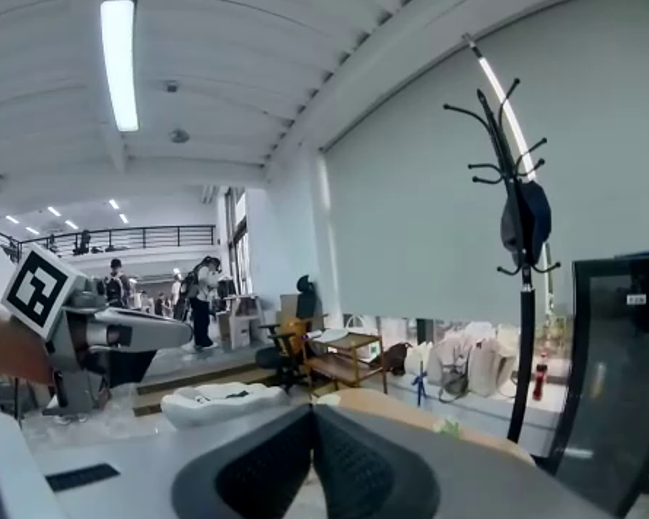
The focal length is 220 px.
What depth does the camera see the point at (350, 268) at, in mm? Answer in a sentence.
The point at (350, 268) appears at a camera distance of 2126 millimetres.
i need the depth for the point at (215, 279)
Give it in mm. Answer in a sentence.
The point at (215, 279) appears at a camera distance of 3240 millimetres.
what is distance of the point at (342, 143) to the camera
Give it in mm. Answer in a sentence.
The z-distance from the camera to the point at (342, 143) is 2222 millimetres.
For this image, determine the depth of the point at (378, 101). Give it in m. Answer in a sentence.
The point at (378, 101) has a depth from the camera of 1.759 metres.
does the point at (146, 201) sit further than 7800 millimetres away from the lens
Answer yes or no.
no
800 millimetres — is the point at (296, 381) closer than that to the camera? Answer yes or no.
no
